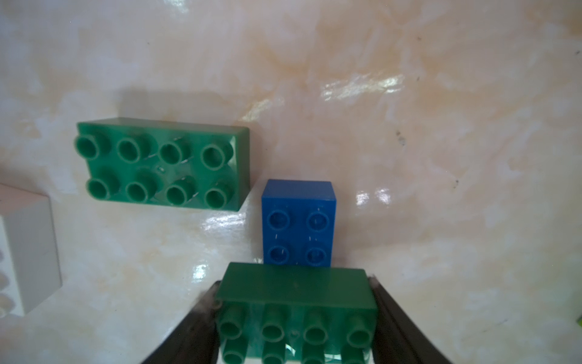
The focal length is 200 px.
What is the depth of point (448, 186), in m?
0.10
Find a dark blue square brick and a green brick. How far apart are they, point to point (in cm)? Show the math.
Dark blue square brick: pixel (299, 224), depth ≈ 8.5 cm
Green brick: pixel (296, 318), depth ≈ 7.9 cm
Difference across the image ≈ 3.3 cm
Depth difference = 8.5 - 7.9 = 0.6 cm
Total distance = √(difference across the image² + depth difference²) = √(3.3² + 0.6²) = 3.4 cm
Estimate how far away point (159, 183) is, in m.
0.08
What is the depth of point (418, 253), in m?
0.11
